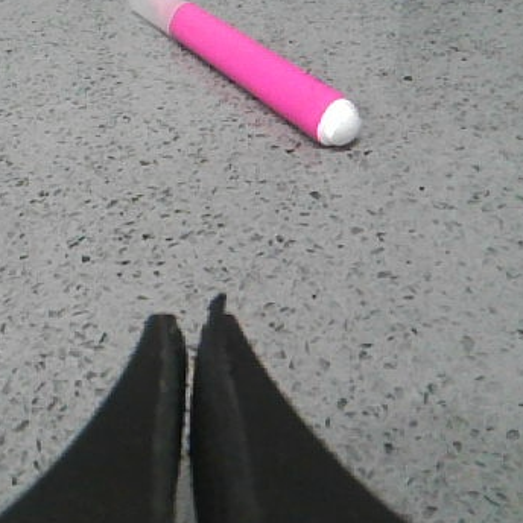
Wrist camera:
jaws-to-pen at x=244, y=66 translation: Right 2.1 cm, up 1.0 cm, forward 15.4 cm.
